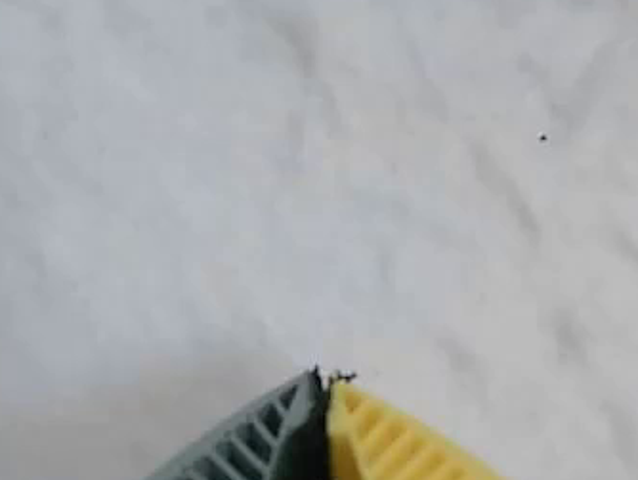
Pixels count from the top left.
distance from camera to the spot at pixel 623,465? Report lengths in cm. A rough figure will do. ~14 cm
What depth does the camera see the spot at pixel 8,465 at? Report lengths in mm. ~160 mm
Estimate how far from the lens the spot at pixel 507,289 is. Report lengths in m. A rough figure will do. ~0.15 m
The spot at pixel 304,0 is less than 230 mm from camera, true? Yep
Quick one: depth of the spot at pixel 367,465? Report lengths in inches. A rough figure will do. ~4 in
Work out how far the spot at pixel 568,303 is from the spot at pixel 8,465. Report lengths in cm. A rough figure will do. ~10 cm
